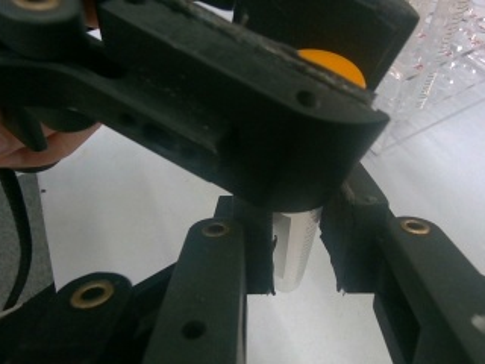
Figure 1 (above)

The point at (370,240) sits 8.8 cm from the camera.
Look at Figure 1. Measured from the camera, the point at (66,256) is 22.6 cm away.
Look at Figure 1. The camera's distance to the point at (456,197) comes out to 21.5 cm.
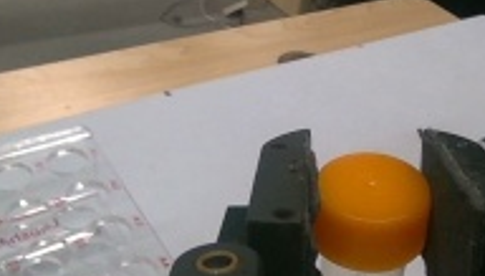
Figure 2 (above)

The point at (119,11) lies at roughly 197.5 cm from the camera.
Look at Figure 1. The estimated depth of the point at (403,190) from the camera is 22.4 cm.
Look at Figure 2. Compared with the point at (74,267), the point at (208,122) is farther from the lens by 19.2 cm.
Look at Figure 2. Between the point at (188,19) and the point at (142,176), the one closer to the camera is the point at (142,176).
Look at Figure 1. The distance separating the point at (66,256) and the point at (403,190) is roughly 23.4 cm.
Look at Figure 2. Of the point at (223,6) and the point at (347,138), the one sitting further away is the point at (223,6).
